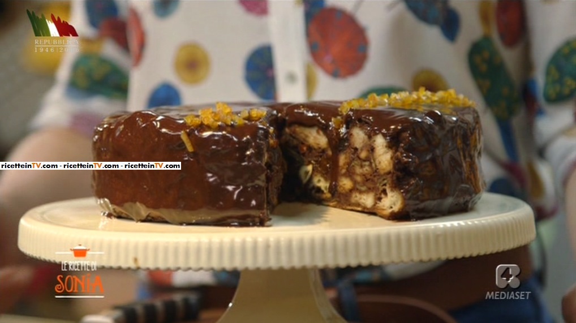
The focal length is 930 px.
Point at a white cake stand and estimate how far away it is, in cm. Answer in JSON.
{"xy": [274, 249], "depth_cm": 47.3}
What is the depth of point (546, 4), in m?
0.663
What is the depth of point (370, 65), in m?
0.669
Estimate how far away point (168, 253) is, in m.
0.475
